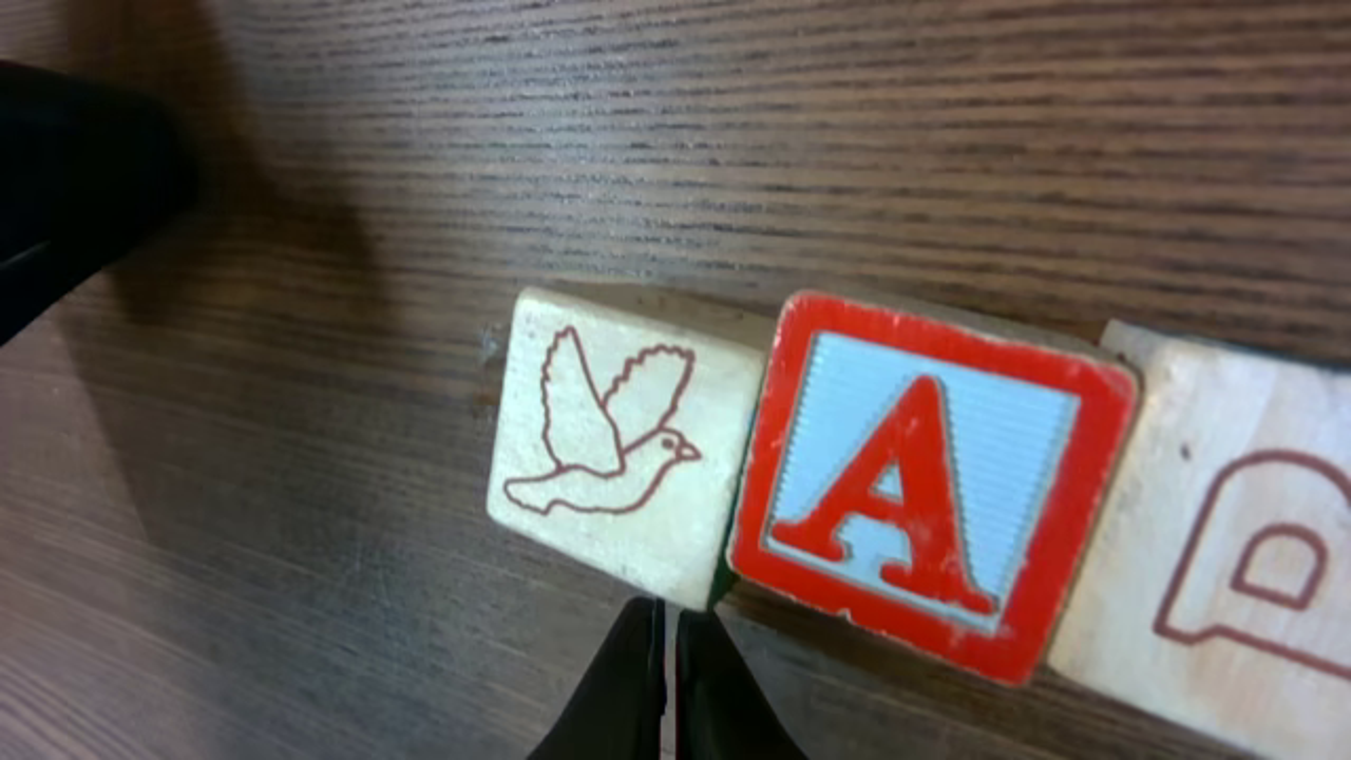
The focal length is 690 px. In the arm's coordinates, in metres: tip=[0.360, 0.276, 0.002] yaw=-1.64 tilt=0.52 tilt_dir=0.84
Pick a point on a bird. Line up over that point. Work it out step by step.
Bird: pixel (617, 446)
Spot straight below the gripper: (702, 592)
Offset right in the picture ≈ 0.002 m
Offset up in the picture ≈ 0.029 m
Picture right, in the arm's axes = (cos(yaw), sin(yaw)) = (cos(-1.64), sin(-1.64)) = (-0.069, -0.998)
Picture up, in the arm's axes = (-sin(yaw), cos(yaw)) = (0.998, -0.069)
Move = offset right · picture right + offset up · picture up = 0.002 · (-0.069, -0.998) + 0.029 · (0.998, -0.069) = (0.029, -0.004) m
Target = tip + move = (0.360, 0.276) + (0.029, -0.004) = (0.389, 0.272) m
Length of the move = √(0.029² + (-0.004)²) = 0.029 m
Lined up before moving (within 0.02 m)? 0.029 ≥ 0.02, so no
